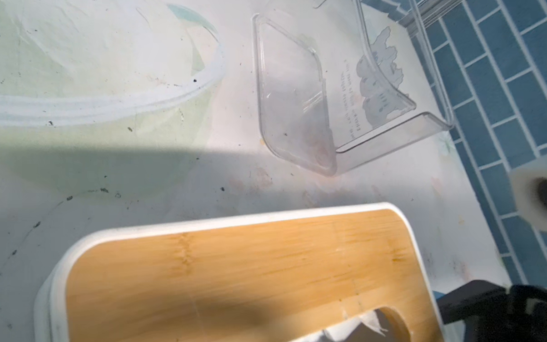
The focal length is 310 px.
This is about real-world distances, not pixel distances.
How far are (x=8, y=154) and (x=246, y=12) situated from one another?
11.08 inches

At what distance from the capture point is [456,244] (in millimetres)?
526

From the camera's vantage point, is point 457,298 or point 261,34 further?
point 261,34

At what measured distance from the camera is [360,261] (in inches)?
5.86

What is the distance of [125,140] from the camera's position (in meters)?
0.189

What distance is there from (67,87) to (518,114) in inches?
29.36

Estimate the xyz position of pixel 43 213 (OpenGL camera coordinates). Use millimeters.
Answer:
(-123, -21, -139)

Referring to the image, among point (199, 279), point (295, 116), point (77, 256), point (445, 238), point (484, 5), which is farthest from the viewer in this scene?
point (484, 5)

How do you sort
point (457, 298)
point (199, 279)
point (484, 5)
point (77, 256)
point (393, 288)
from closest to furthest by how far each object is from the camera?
point (77, 256) < point (199, 279) < point (393, 288) < point (457, 298) < point (484, 5)

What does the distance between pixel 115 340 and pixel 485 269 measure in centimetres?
62.6

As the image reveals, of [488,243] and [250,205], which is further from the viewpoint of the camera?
[488,243]

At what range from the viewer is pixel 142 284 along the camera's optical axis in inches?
3.11

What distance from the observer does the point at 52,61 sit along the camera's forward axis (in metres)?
0.172

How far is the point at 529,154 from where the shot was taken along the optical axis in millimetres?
664

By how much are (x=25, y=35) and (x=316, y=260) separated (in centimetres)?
20.7

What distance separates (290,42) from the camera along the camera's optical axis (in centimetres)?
38.9

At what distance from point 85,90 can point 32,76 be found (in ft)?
0.100

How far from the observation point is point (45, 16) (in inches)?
7.04

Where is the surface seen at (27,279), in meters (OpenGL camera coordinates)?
(-0.121, -0.050, -0.124)

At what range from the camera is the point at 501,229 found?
26.84 inches

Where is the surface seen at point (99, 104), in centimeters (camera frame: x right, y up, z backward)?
(-11.5, 4.1, -18.4)

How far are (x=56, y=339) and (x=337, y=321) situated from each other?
10.3cm

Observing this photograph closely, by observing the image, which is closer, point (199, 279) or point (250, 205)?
point (199, 279)
